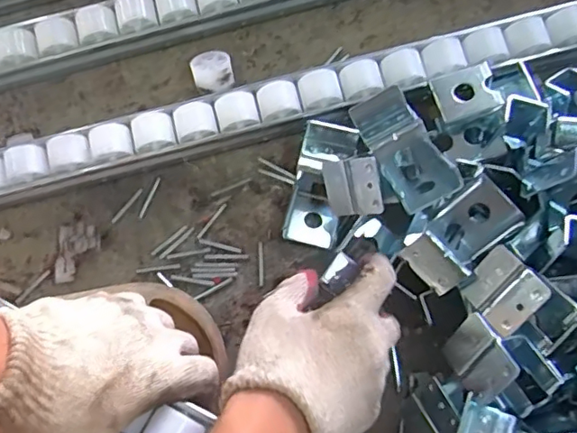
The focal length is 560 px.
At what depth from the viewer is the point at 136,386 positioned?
32.7 centimetres

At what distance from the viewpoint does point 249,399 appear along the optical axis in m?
0.33

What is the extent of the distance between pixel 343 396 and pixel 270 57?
31.3cm

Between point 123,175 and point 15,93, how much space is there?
0.13 m

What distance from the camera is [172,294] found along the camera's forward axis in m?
0.44

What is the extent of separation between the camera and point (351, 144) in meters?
0.46

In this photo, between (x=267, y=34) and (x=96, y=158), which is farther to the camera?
(x=267, y=34)

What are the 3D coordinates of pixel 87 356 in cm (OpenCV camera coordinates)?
(-11.5, 8.0, 32.2)

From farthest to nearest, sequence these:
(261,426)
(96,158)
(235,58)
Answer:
(235,58)
(96,158)
(261,426)

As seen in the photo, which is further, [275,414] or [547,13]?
[547,13]

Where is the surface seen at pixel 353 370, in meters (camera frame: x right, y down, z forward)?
(0.041, 0.096, 0.353)

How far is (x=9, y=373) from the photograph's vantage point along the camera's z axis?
0.958ft

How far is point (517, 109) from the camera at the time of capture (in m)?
0.41

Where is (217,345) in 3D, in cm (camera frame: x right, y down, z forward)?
(-5.4, 9.8, 43.0)

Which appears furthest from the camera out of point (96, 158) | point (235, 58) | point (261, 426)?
point (235, 58)

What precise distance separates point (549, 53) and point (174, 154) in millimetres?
327

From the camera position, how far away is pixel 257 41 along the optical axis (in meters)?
0.52

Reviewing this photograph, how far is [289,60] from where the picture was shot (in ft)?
1.68

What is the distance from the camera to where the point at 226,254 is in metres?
0.48

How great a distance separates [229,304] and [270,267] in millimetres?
47

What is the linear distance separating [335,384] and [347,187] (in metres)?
0.16

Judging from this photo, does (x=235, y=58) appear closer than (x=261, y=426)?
No

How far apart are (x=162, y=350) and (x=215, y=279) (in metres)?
0.13
